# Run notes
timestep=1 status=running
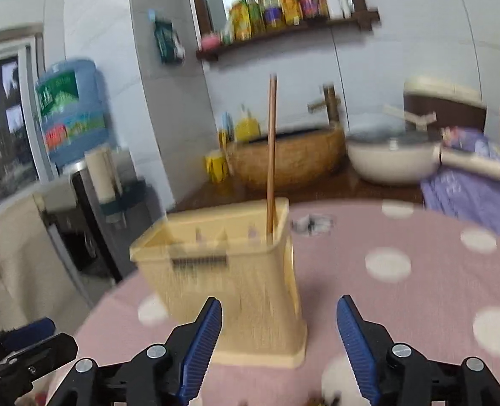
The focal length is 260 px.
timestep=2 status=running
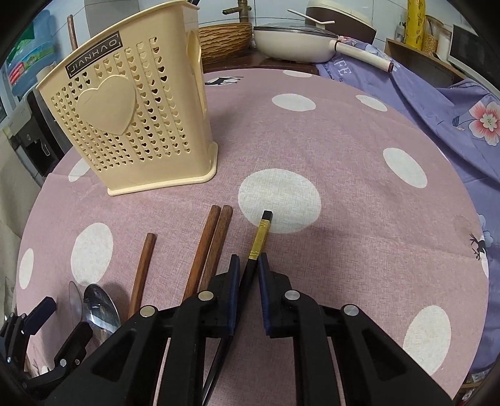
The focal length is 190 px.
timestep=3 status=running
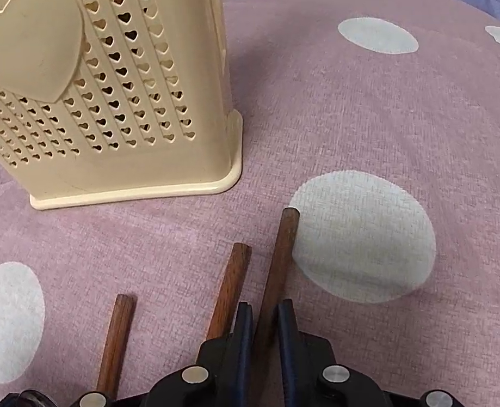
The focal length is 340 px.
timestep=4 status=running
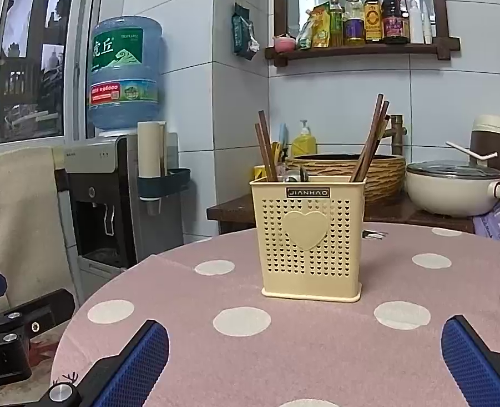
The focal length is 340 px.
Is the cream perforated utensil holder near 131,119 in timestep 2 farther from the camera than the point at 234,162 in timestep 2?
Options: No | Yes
No
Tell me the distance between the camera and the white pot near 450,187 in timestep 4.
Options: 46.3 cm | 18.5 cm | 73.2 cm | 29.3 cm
73.2 cm
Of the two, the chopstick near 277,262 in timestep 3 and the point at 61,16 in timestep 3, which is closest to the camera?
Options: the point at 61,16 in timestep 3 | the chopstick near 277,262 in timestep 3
the point at 61,16 in timestep 3
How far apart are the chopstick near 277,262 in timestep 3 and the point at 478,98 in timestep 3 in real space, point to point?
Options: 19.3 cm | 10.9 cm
19.3 cm
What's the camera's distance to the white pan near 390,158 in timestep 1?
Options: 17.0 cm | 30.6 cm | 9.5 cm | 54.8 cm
54.8 cm
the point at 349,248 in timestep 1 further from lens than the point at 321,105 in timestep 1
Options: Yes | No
No
